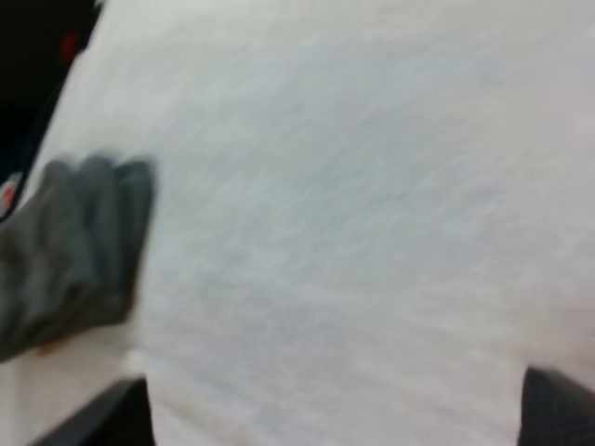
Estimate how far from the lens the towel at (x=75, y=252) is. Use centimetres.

49cm.

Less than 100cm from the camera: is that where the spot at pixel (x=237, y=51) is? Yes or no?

Yes.

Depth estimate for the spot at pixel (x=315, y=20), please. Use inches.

18in.

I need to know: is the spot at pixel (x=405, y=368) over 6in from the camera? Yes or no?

Yes.

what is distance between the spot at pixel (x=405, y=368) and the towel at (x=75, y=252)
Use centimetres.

30cm.

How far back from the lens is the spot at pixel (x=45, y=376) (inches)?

22in.

